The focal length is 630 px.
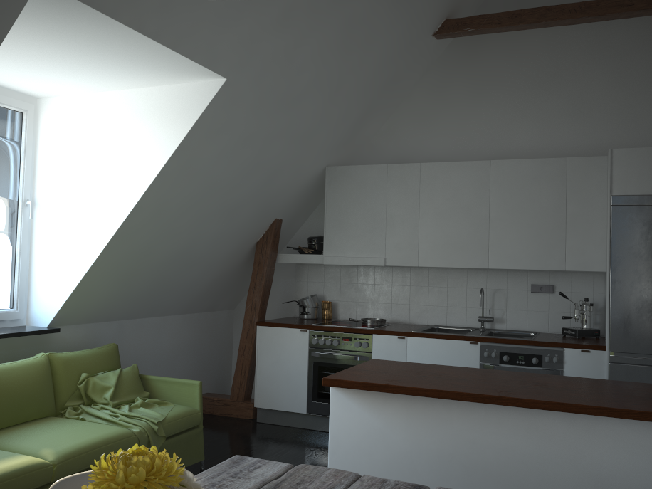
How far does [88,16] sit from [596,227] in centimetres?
388

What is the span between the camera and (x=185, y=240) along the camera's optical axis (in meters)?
4.97

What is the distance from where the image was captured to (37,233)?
452 cm

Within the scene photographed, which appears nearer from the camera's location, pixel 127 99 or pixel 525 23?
pixel 127 99

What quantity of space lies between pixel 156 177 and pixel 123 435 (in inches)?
63.5

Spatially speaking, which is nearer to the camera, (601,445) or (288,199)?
(601,445)

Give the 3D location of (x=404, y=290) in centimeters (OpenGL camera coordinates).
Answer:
(75, -43, -597)

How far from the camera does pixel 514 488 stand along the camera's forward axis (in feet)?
8.62

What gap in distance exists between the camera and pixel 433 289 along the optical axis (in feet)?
19.2

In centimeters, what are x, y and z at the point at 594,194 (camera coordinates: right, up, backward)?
(211, 39, -492)

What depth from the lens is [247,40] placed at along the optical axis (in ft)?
12.5

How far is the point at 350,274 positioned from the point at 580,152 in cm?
237

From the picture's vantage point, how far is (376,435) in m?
2.88

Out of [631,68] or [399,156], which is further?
[399,156]

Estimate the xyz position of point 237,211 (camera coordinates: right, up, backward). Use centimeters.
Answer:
(-74, 27, -525)

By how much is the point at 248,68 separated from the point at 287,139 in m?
1.04

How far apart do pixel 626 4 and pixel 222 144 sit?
3333mm

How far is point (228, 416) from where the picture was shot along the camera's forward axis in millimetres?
5943

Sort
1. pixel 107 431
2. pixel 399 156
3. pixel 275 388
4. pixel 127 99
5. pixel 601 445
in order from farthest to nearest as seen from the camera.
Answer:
pixel 399 156, pixel 275 388, pixel 127 99, pixel 107 431, pixel 601 445

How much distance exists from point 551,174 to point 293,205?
231 cm

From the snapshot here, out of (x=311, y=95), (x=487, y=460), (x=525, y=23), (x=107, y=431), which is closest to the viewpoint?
(x=487, y=460)

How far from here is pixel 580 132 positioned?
5418mm

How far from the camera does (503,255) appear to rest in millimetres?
5180
